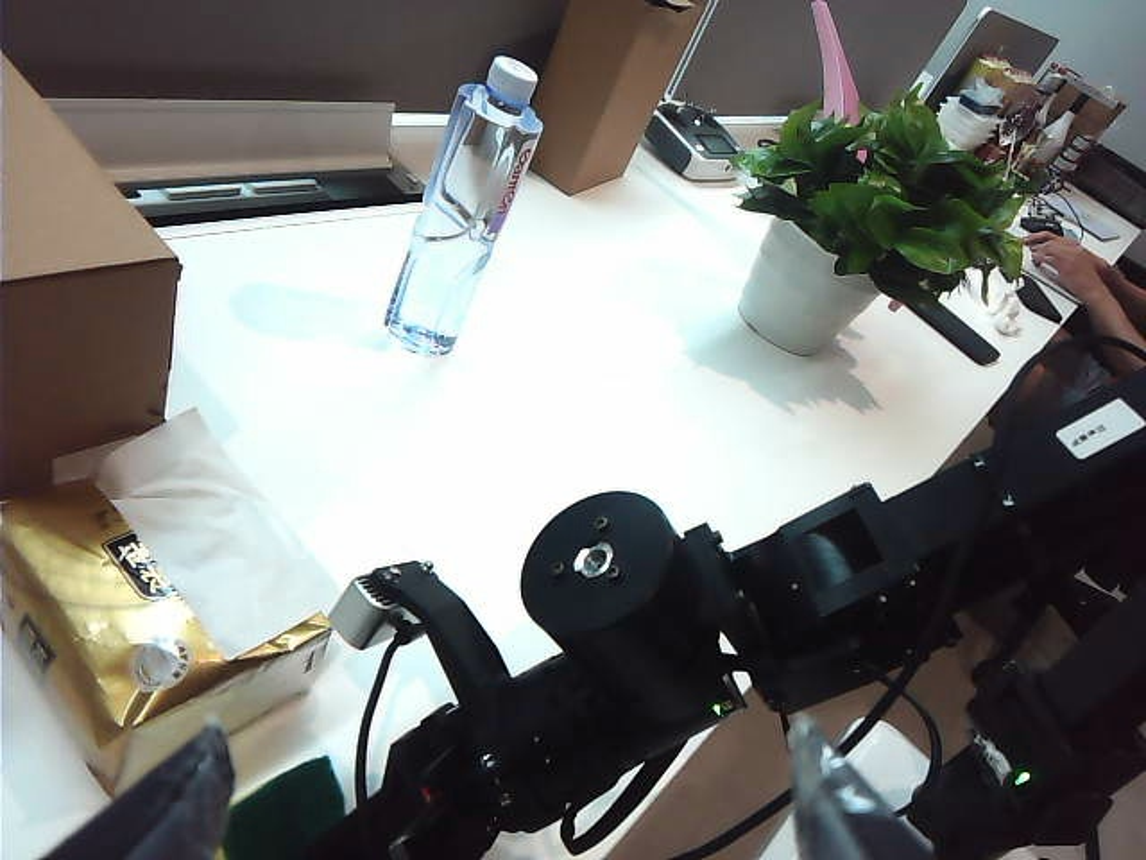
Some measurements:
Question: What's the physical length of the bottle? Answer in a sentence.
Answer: The estimate for the length of the bottle is 23.5 cm.

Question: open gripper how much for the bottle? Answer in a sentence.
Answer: The width of the bottle is 6.0 cm.

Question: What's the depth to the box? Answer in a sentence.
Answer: In this image, the depth of the box is roughly 33.0 cm.

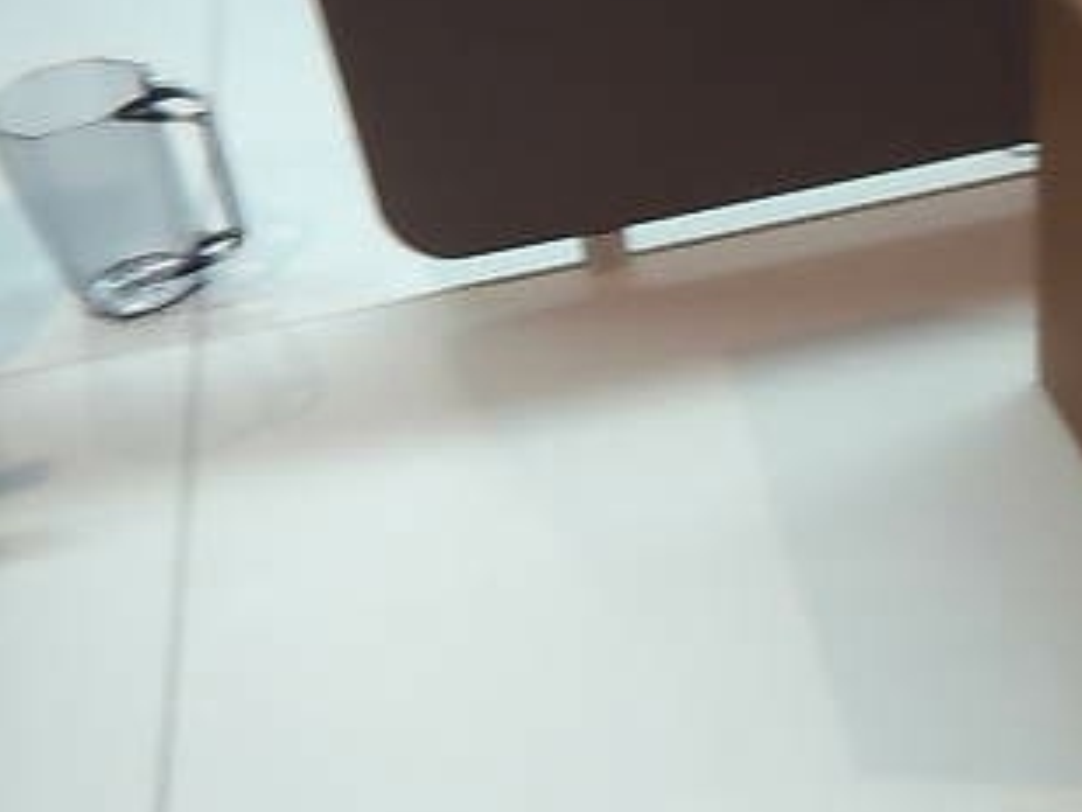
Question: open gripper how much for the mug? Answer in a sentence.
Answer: The width of the mug is 10.2 cm.

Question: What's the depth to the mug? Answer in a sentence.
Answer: In this image, the depth of the mug is roughly 75.4 cm.

